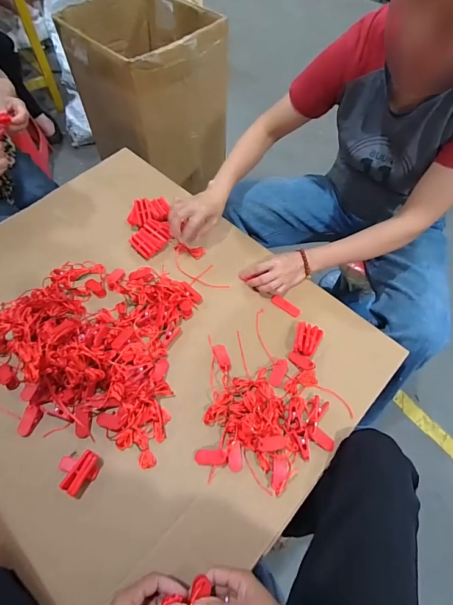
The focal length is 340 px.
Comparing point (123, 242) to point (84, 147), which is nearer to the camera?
point (123, 242)

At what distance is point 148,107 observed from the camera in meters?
0.900

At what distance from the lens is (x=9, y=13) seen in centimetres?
193.0

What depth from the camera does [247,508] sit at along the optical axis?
0.510 m

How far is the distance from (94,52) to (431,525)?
1430mm

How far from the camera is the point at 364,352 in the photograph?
622 millimetres

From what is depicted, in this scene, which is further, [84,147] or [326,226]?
[84,147]

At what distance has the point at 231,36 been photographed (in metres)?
2.259

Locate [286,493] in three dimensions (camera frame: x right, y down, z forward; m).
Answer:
(0.091, 0.291, 0.523)

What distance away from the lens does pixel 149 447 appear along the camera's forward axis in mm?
545

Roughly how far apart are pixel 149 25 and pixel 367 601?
1530mm

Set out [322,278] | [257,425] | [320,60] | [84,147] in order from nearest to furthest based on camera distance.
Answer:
[257,425] → [320,60] → [322,278] → [84,147]

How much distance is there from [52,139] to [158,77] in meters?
1.060

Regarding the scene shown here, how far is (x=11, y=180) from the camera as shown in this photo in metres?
0.892

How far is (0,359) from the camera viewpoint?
2.005 feet

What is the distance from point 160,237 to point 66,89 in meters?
1.476

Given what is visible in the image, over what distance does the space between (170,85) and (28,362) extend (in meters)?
0.776

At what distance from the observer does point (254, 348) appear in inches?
25.01

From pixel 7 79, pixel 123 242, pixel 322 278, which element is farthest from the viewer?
pixel 322 278

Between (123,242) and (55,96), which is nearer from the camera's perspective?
(123,242)

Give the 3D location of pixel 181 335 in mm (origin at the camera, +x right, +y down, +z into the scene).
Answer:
(-85, 61, 643)

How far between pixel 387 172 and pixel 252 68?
1.957m

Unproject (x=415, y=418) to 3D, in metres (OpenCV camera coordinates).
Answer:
(0.554, 0.341, 1.006)
